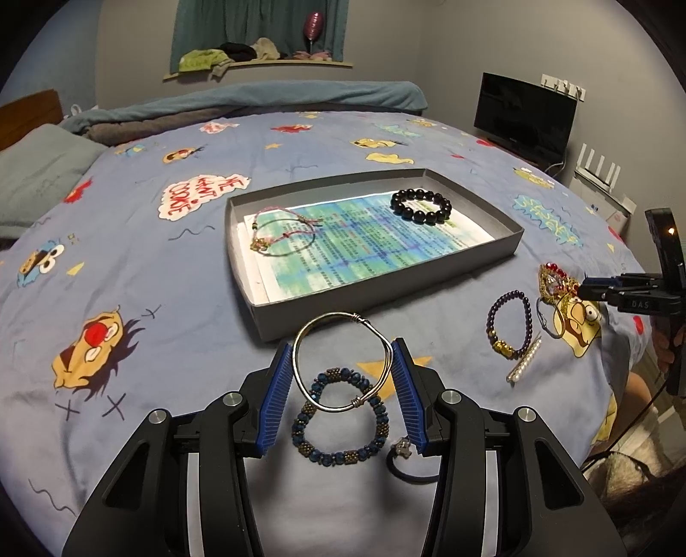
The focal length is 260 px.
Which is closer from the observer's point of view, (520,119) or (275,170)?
(275,170)

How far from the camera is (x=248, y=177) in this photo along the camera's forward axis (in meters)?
0.392

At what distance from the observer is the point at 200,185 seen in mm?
364

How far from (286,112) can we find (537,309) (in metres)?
1.136

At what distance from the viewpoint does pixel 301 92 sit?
953mm

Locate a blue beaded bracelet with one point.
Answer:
(341, 433)

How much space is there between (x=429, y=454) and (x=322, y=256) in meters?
0.206

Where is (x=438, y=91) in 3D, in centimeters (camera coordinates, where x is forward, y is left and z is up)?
(176.0, -83.8, 168.0)

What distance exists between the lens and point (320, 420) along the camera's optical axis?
0.466 feet

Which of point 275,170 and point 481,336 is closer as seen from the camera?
point 481,336

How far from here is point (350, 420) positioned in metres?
0.144

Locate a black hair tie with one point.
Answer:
(412,469)

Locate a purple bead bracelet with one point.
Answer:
(508,324)

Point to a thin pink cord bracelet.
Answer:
(285, 234)

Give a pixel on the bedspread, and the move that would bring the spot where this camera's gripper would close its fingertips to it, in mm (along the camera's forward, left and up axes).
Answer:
(142, 283), offset (77, 200, 34)

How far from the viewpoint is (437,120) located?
187.6cm

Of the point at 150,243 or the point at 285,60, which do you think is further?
the point at 285,60

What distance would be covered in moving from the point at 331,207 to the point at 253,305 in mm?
208

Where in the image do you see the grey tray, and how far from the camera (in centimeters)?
(467,262), 22.1 centimeters

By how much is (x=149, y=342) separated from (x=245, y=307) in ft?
0.279

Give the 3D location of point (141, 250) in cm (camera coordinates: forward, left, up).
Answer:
(24.1, 23.5, 3.8)

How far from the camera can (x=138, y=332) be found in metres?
0.164

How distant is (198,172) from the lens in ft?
1.359
